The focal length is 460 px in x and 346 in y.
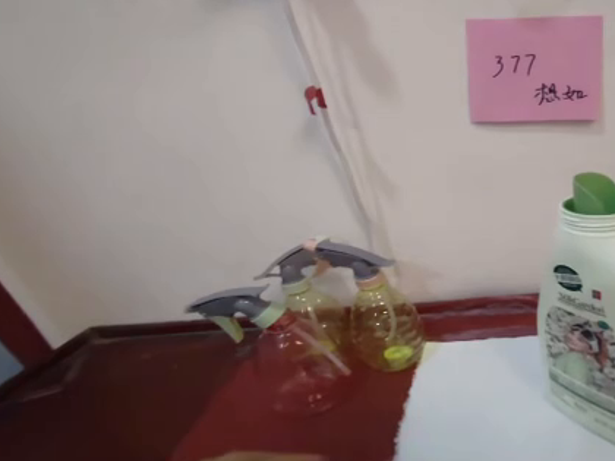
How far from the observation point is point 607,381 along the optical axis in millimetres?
312

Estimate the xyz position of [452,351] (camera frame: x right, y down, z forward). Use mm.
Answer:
(157, 178, 510)

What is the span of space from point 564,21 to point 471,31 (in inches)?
3.70

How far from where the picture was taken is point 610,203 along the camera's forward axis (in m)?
0.27

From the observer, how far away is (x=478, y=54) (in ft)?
1.38

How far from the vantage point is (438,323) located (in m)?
0.58

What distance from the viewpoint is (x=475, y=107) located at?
453 mm

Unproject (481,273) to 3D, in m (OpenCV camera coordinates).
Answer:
(0.222, 0.079, 0.585)

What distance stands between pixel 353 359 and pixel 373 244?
0.17 meters

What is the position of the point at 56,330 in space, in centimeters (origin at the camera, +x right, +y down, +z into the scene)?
(-33.3, 18.1, 87.4)

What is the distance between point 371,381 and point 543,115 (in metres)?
0.43

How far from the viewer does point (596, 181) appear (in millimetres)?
275

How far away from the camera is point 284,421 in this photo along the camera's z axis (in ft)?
1.72

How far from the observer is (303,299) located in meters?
0.58

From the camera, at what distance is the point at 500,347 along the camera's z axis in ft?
1.60
